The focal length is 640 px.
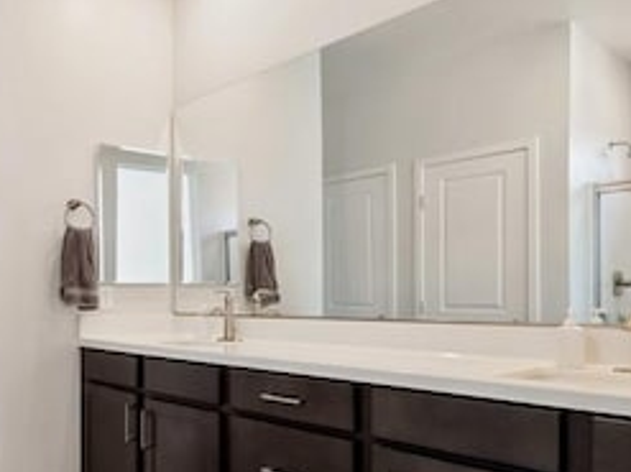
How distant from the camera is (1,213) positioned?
2497mm

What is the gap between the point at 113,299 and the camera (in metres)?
2.87

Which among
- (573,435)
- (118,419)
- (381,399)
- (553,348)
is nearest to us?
(573,435)

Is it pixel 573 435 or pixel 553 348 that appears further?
pixel 553 348

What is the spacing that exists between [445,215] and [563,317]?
48cm

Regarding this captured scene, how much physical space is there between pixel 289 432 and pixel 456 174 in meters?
0.99

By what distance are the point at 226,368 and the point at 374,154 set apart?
0.94 meters

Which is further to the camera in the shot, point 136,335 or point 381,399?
point 136,335

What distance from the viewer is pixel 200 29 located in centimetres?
314

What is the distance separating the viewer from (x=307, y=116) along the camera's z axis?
8.72ft

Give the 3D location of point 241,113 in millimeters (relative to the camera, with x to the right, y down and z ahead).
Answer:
(-358, -537, 2923)

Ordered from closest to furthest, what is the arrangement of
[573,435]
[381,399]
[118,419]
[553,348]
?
[573,435], [381,399], [553,348], [118,419]

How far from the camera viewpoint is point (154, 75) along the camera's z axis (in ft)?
10.4

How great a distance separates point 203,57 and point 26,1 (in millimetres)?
839

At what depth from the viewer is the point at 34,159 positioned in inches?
104

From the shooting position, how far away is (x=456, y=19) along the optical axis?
2291 millimetres

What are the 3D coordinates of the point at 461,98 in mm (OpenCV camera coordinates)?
(426, -428, 2278)

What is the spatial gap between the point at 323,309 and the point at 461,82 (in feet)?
3.00

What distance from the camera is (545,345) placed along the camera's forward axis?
2.02 m

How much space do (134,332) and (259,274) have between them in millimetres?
669

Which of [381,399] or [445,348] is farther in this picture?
[445,348]

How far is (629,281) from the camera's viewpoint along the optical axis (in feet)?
6.32

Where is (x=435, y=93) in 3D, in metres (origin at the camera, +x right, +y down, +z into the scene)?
(0.36, -0.46, 2.34)
